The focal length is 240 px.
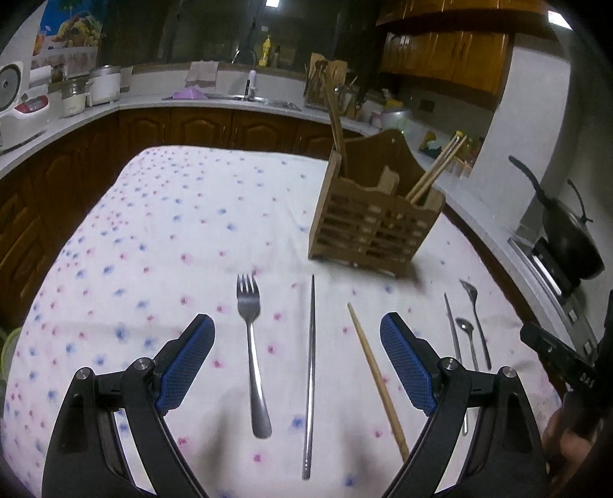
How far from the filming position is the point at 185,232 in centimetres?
28.9

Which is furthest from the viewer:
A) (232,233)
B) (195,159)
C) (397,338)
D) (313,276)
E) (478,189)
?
(478,189)

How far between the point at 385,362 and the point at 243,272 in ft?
0.603

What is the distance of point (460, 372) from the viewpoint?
0.199 ft

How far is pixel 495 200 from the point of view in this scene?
2.194ft

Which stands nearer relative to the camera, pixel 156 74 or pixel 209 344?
pixel 209 344

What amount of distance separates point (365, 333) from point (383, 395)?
72 millimetres

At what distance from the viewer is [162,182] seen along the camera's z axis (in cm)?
37.5

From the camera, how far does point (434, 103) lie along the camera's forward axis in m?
1.205

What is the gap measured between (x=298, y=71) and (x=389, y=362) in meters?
1.912

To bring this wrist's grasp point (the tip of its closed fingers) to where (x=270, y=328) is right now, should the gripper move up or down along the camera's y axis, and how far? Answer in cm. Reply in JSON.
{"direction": "down", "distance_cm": 3.8}

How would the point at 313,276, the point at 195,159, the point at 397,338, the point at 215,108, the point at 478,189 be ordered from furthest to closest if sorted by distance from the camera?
the point at 215,108, the point at 478,189, the point at 195,159, the point at 313,276, the point at 397,338

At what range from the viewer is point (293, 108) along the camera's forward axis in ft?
4.082

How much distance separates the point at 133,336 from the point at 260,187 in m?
0.333

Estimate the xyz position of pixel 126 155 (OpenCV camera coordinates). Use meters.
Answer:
(-1.007, -0.574, 1.063)

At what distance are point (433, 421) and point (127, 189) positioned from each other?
471 mm

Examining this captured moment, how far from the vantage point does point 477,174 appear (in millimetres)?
751

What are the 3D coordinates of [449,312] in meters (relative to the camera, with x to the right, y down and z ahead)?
(0.228, 0.090, 0.286)

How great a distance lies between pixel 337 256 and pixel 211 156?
39.1 centimetres

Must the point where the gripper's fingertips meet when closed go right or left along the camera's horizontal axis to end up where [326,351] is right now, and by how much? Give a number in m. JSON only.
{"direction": "right", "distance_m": 0.031}

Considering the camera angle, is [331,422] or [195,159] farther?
[195,159]

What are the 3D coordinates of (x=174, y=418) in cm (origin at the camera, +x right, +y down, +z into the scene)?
(-9.3, 12.8, 13.1)

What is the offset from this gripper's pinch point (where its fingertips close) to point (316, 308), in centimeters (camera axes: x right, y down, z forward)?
(2.3, 2.6, 11.8)

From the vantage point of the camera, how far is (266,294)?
0.248 m

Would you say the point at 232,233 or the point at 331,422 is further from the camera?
the point at 232,233

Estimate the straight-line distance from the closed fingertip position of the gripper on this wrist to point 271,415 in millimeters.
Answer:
100

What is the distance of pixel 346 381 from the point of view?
19.0 cm
